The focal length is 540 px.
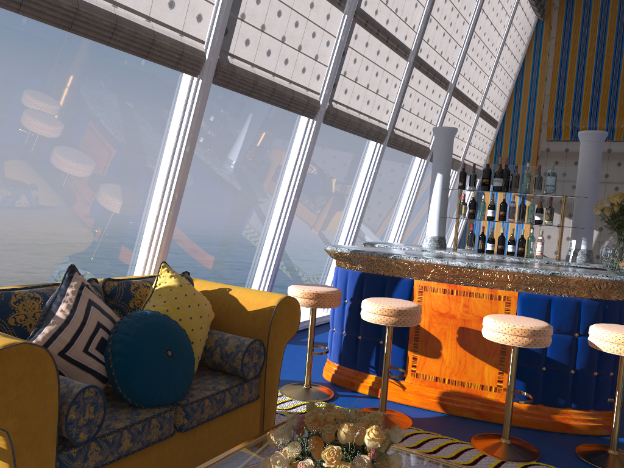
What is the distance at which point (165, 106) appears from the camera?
76.8 feet

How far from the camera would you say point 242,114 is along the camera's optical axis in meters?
25.1

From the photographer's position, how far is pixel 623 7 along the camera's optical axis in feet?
29.1

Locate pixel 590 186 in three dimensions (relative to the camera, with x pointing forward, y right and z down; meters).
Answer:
(4.62, 2.28, -0.45)

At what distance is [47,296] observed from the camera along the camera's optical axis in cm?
234

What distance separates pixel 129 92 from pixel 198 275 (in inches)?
334

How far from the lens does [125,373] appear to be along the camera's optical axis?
2.24m

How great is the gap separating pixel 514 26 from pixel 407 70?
372 centimetres

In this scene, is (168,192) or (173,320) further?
(168,192)

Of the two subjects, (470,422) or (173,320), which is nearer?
(173,320)

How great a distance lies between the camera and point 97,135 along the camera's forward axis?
21.8m

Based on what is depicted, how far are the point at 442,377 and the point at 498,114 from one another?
714cm

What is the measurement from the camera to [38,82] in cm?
2084

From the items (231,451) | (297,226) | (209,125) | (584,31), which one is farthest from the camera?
(297,226)

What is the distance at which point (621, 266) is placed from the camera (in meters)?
3.49

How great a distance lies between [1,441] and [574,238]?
4.42 metres

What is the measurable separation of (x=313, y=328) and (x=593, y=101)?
24.8 ft

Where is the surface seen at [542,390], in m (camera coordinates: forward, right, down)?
(3.58, 1.45, 1.00)

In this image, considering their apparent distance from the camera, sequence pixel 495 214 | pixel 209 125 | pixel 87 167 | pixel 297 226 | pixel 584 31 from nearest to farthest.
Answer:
1. pixel 495 214
2. pixel 584 31
3. pixel 87 167
4. pixel 209 125
5. pixel 297 226

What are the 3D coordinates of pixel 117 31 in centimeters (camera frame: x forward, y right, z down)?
(298, -114, -115)

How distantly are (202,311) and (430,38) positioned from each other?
4883 millimetres

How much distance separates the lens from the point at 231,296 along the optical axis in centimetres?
310
